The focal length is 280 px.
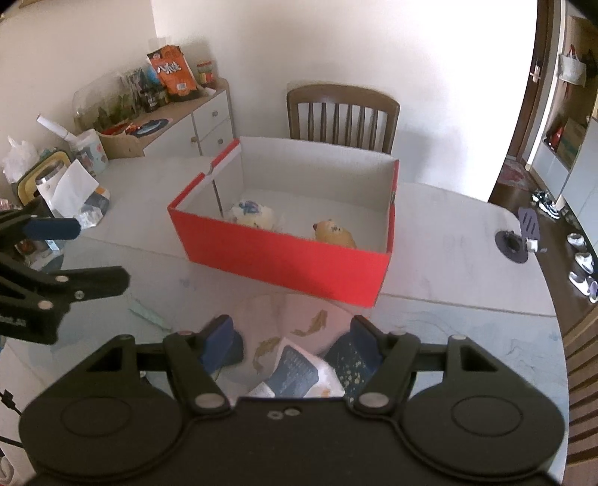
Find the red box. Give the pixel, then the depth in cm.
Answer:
[284, 258], 30.2 cm

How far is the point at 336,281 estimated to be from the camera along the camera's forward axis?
0.994 ft

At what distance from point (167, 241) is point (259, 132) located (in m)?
0.992

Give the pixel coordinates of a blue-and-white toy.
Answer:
[251,214]

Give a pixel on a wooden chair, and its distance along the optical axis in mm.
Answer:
(342, 95), 946 mm

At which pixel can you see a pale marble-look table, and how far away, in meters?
(449, 239), 0.396 meters

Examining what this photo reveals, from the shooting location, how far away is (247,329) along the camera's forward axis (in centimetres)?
31.6

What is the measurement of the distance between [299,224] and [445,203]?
0.275 meters

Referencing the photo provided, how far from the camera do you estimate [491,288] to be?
0.332 metres

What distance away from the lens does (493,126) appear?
0.772 metres

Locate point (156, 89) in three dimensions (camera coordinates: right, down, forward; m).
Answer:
(-0.595, -0.701, 0.850)

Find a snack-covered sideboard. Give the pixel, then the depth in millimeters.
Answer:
[179, 116], 797 millimeters

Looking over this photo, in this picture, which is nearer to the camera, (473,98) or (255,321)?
(255,321)

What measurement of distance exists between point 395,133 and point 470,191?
16.39 inches

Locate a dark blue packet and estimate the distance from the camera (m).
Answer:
(297,374), 0.224 m

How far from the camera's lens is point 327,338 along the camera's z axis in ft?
1.005

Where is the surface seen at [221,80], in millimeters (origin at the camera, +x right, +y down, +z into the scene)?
(-360, -812, 1003)

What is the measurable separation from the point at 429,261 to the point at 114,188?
2.255 feet

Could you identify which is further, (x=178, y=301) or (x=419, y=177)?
(x=419, y=177)

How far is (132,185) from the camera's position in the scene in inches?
21.31

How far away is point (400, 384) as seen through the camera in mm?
63

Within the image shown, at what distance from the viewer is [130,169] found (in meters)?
0.601

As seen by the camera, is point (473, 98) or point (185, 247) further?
point (473, 98)
